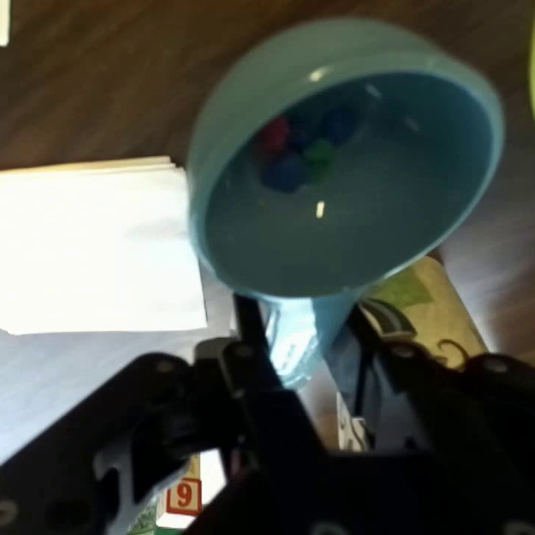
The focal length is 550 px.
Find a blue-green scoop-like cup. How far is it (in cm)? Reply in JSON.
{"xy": [303, 246], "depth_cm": 13.0}
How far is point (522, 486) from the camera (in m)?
0.077
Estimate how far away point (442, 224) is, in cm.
11.4
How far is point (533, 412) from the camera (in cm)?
10.7
